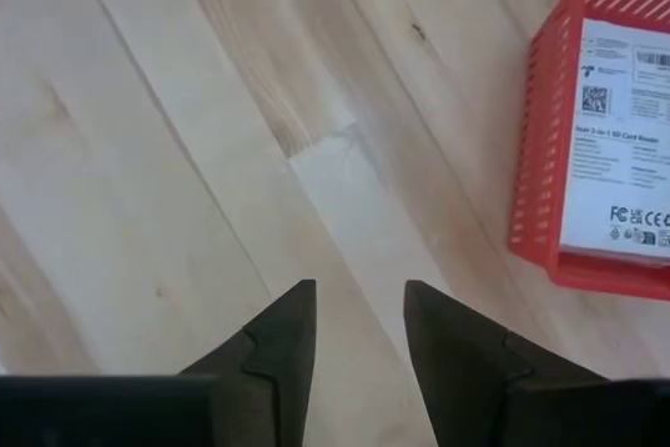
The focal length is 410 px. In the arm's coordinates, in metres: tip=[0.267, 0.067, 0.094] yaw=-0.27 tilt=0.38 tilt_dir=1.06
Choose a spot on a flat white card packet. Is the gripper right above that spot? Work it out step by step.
Flat white card packet: at (639, 135)
Where the gripper would land: (324, 261)
Error right in the image ≈ 0.157 m
Error up in the image ≈ 0.064 m
Image right, in the arm's axes = (cos(yaw), sin(yaw)) = (cos(-0.27), sin(-0.27)) = (0.964, -0.267)
Image up, in the arm's axes = (-sin(yaw), cos(yaw)) = (0.267, 0.964)
Move = error right * image right + error up * image up = 0.157 * (0.964, -0.267) + 0.064 * (0.267, 0.964) = (0.168, 0.020) m
New position = tip + move = (0.267, 0.067) + (0.168, 0.020) = (0.435, 0.087) m
Length of the move = sqrt(0.168^2 + 0.020^2) = 0.169 m
Lined up (within 0.02 m)? 0.169 >= 0.02, so no
